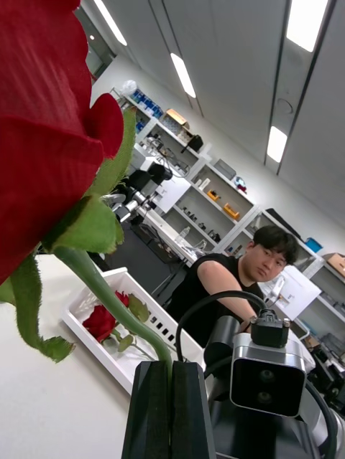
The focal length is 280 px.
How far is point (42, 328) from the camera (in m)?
0.60
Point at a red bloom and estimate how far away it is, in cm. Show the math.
Location: (100, 323)
Endpoints: (91, 314), (110, 333)
Apparent span = sqrt((110 - 91)^2 + (333 - 314)^2) = 27 px
True span ≈ 6.5 cm
Depth = focal length * true span / apparent span = 280 * 6.5 / 27 = 67.4 cm
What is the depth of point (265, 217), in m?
5.64
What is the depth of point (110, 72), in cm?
677.6
